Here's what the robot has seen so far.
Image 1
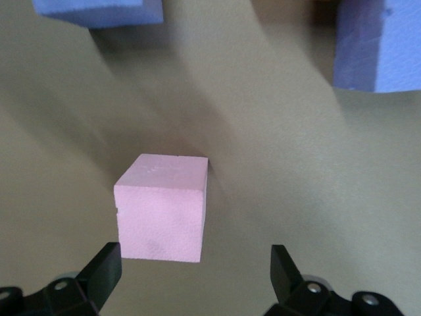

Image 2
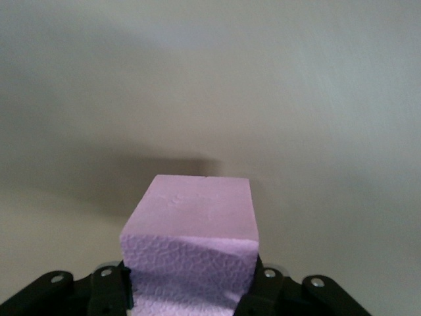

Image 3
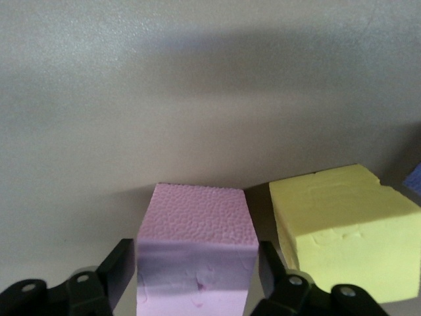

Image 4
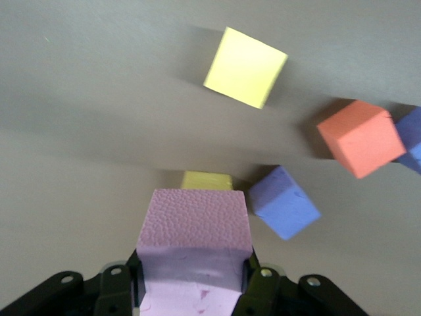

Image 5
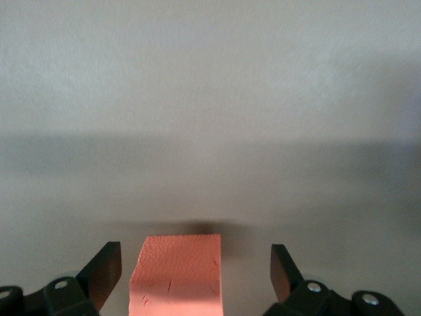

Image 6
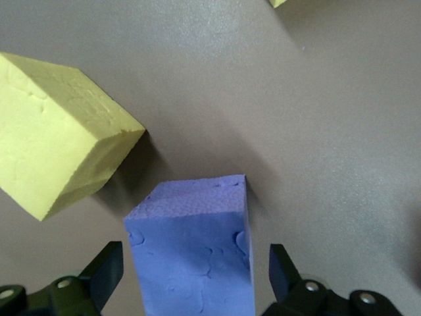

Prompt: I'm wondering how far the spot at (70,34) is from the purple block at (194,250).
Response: 0.161 m

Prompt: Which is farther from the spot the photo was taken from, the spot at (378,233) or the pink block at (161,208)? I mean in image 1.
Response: the spot at (378,233)

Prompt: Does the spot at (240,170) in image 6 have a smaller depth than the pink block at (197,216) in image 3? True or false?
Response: false

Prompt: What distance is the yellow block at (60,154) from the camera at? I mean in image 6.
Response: 0.122 m

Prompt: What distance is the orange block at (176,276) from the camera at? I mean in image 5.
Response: 0.150 m

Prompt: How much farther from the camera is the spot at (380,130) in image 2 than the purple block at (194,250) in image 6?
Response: 0.064 m

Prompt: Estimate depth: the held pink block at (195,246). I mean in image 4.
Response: 0.122 m

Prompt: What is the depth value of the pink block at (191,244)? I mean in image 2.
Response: 0.105 m

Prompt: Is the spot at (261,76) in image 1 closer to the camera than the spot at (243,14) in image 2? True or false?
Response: false

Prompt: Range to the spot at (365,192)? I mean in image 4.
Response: 0.383 m

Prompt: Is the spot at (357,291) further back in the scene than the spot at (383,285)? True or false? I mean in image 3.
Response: false

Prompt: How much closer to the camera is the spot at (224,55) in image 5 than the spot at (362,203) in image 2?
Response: 0.032 m

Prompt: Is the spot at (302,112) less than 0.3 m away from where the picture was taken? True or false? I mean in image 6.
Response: true

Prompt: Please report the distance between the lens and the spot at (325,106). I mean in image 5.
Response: 0.186 m

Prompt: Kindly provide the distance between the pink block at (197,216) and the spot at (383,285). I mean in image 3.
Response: 0.108 m

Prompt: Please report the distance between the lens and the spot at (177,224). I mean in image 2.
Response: 0.112 m

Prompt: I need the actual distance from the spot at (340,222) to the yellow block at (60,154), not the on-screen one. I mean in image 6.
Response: 0.174 m

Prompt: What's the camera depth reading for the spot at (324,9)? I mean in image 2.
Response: 0.159 m

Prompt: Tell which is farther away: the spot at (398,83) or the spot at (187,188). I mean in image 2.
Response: the spot at (398,83)

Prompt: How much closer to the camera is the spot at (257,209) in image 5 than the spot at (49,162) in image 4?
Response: 0.157 m

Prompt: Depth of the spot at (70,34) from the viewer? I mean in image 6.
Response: 0.168 m

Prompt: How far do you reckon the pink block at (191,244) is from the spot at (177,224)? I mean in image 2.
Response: 0.012 m

